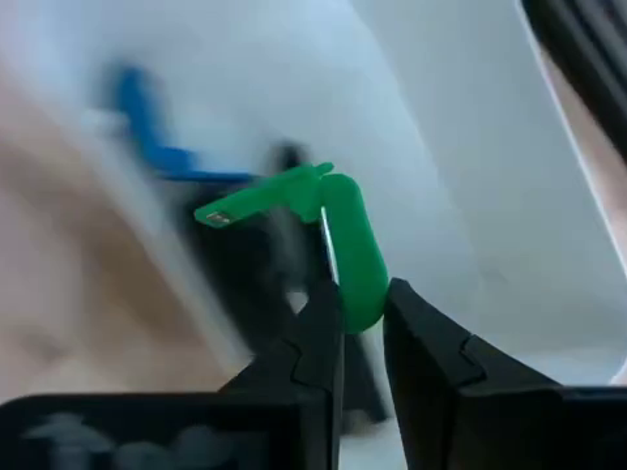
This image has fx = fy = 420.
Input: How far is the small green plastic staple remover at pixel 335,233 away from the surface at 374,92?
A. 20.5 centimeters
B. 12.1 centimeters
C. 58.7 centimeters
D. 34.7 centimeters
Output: B
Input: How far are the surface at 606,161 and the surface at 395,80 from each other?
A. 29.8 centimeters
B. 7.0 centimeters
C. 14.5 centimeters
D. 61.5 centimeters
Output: C
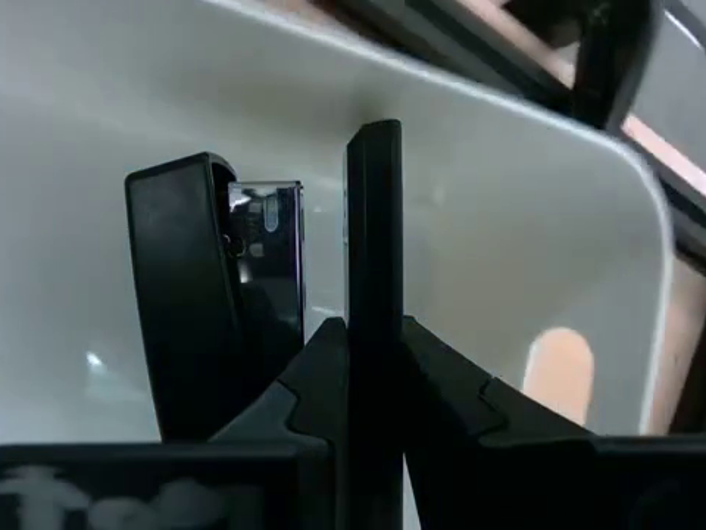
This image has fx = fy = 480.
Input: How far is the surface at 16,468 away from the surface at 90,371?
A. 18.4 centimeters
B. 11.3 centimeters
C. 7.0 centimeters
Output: B
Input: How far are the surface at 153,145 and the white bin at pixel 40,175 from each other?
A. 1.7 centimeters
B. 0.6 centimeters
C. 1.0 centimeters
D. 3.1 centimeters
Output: D
